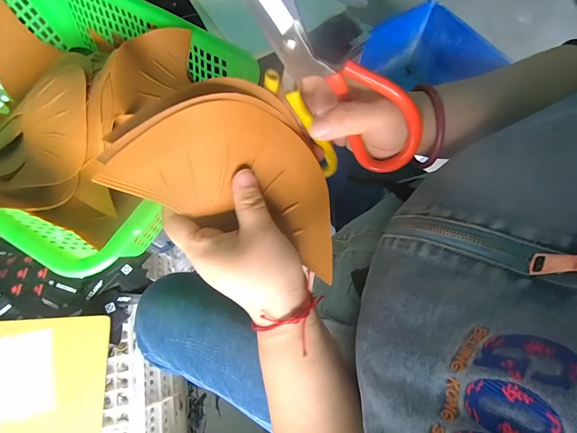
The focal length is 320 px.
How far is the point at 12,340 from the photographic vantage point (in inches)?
19.90

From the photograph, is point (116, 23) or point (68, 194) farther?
point (116, 23)

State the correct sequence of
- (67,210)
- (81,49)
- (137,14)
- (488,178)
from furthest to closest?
(81,49) → (137,14) → (67,210) → (488,178)

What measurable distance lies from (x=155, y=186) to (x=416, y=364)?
0.200 m

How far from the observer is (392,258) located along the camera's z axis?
0.782 ft

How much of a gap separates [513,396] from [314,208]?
16.1cm

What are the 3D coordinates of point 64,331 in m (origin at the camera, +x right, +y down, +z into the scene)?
(-0.373, 0.192, 0.533)

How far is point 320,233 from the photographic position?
0.807 feet

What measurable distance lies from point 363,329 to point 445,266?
74 mm

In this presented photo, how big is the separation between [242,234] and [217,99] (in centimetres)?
9.5

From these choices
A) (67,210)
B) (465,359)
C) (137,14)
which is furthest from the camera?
(137,14)

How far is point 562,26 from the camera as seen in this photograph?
1254 millimetres

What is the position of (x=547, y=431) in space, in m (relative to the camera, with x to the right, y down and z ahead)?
(0.103, 0.085, 0.127)

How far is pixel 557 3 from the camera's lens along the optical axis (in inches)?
50.67

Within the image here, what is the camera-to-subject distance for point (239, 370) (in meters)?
0.390

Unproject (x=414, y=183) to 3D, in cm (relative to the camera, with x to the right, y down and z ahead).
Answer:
(13.0, -3.5, 33.0)

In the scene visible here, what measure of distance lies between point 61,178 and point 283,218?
27.3 cm

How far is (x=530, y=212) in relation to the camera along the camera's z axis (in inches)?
7.37

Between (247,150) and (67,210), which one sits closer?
(247,150)

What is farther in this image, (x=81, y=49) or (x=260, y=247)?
(x=81, y=49)

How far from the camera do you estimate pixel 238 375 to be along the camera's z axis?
0.388m

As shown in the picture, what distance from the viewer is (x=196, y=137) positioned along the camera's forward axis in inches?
8.71

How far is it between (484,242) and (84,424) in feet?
2.113
